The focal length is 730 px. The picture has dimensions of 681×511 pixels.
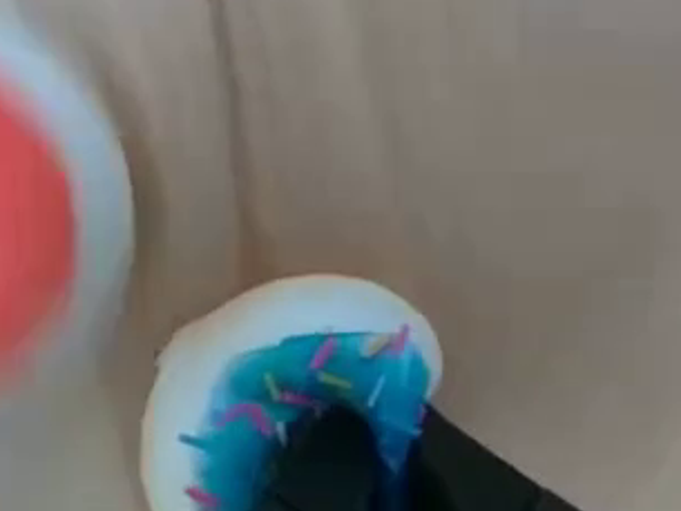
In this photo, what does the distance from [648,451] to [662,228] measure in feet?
0.109

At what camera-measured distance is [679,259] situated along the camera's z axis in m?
0.100

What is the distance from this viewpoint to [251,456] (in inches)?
3.49

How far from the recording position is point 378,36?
89 mm

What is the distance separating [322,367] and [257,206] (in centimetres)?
2.2

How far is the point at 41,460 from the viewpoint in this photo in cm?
9.8

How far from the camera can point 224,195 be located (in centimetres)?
9.2

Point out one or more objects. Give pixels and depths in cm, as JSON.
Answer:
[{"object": "small blue-sprinkled donut", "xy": [251, 411], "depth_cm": 8.9}]

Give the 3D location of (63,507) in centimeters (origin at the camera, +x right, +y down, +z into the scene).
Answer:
(-4.0, 3.7, 10.1)

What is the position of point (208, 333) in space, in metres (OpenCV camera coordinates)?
(-0.017, 0.010, 0.091)

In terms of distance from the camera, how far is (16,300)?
0.076 m

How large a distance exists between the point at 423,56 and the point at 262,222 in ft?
0.093

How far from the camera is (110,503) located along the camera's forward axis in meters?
0.101

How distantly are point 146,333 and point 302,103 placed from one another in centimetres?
3.6

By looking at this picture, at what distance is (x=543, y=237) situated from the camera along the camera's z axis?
9.7 centimetres
